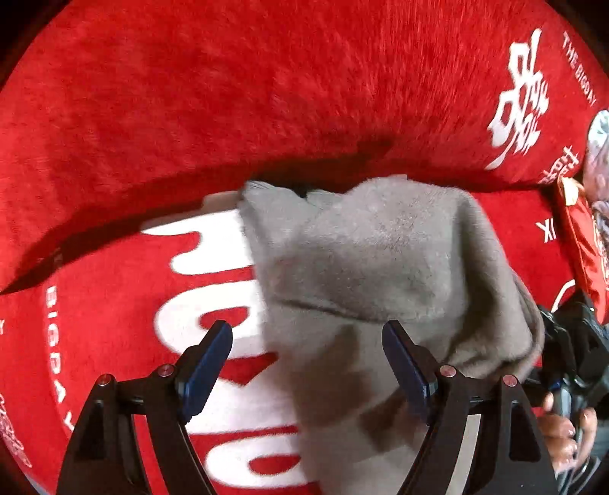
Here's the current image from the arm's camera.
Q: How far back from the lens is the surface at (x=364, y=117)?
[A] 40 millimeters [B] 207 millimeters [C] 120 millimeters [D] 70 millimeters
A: C
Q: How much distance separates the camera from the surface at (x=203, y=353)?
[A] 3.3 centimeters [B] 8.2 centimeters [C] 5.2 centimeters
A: B
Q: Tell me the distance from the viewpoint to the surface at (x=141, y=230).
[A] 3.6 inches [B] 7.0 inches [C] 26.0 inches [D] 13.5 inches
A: B
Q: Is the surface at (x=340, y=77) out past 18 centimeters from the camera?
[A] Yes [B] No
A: B
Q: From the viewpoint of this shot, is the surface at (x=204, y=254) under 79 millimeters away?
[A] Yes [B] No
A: B
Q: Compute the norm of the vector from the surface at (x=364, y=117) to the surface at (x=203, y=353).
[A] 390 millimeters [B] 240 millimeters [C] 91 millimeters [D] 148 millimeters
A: D
